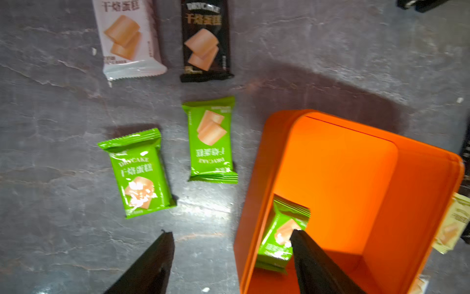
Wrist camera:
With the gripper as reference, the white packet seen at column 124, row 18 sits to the left.
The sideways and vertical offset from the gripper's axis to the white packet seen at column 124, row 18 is 9.3 centimetres left and 11.5 centimetres up.
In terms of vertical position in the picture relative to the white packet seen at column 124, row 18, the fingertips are further down.
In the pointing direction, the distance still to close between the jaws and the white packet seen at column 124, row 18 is 10.9 centimetres.
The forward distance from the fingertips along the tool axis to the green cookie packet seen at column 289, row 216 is 7.3 centimetres.
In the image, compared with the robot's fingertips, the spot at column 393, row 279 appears lower.
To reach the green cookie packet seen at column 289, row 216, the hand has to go right.
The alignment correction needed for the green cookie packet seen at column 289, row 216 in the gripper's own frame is 6.5 centimetres right and 6.6 centimetres down.
